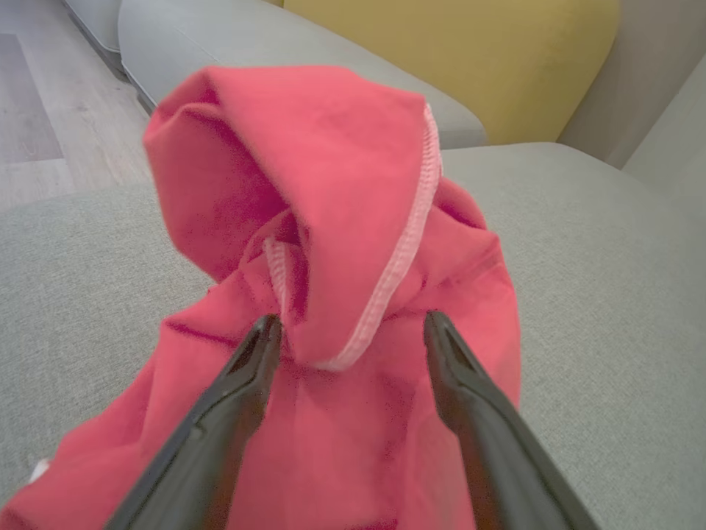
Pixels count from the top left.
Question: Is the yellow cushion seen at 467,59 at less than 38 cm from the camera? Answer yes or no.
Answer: no

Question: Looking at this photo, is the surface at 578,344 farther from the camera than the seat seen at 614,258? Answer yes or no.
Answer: no

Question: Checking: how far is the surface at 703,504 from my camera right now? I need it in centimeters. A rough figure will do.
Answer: It's about 22 cm away.

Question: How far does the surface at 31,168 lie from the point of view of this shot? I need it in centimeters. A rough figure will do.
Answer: 92 cm from the camera.

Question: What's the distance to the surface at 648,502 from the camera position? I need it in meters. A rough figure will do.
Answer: 0.21 m, roughly.

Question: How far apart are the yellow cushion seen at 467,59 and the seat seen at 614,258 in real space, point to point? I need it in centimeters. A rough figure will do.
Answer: Best guess: 71 cm.

